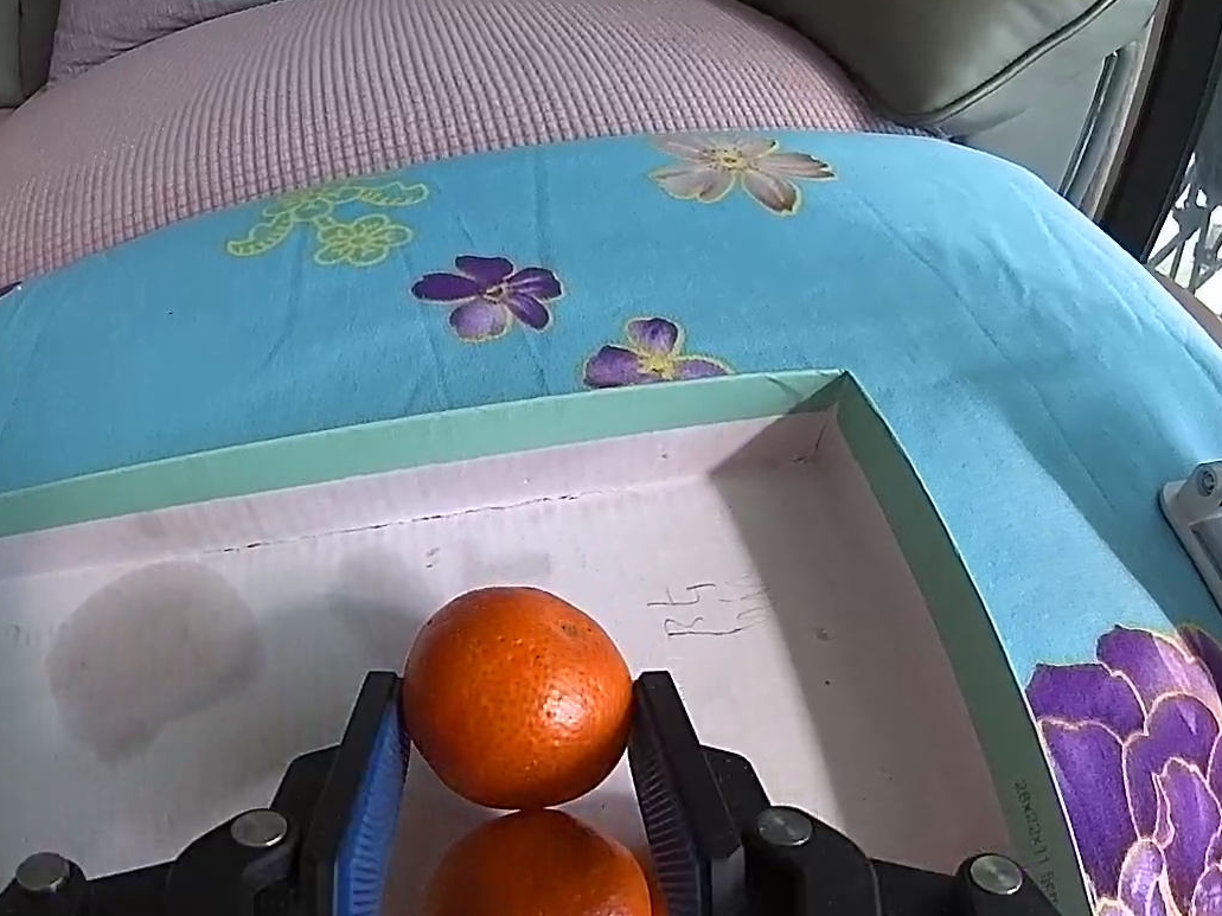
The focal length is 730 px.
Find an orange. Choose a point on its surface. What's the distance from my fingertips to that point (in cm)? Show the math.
Where the fingertips would meet: at (516, 705), depth ≈ 12.9 cm
Orange: at (517, 693), depth ≈ 10.5 cm
Forward = object depth - fingertip depth = 10.5 - 12.9 = -2.4 cm
Right of the fingertips ≈ 0.0 cm
Down from the fingertips ≈ -0.9 cm
Straight-line distance = √(forward² + right² + down²) = √((-2.4)² + 0.0² + (-0.9)²) = 2.6 cm
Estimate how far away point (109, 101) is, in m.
0.403
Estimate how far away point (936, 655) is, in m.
0.130
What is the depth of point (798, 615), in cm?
15.1
